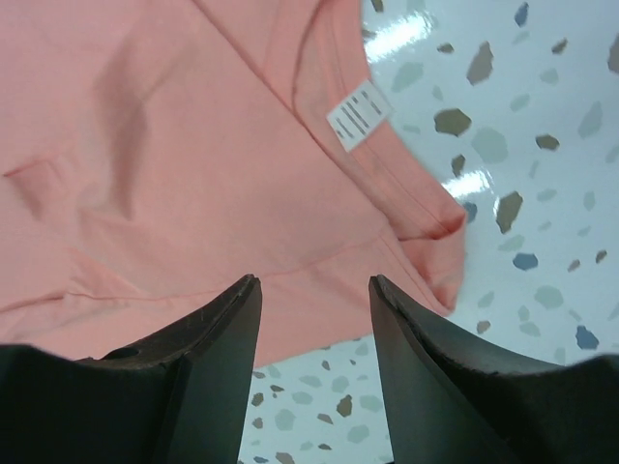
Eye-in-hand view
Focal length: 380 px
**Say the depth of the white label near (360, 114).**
8.9 in or so.

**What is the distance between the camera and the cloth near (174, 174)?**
I'd estimate 9.8 in.

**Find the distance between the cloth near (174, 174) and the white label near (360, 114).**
That's roughly 4.9 in.

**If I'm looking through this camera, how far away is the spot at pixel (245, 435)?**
Its depth is about 12.1 in.

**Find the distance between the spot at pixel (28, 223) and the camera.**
That's 10.3 in.

